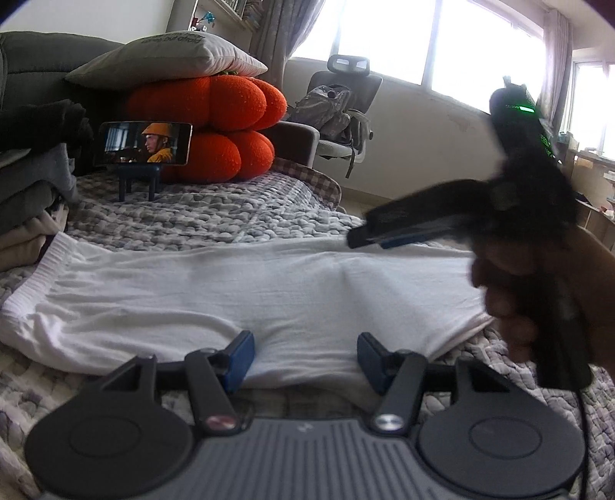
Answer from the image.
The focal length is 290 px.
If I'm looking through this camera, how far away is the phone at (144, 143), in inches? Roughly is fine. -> around 15 inches
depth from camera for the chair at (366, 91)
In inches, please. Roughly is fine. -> around 58 inches
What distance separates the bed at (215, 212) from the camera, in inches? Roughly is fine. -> around 15 inches
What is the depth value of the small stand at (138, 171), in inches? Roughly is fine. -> around 14 inches
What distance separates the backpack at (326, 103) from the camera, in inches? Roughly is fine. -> around 55 inches
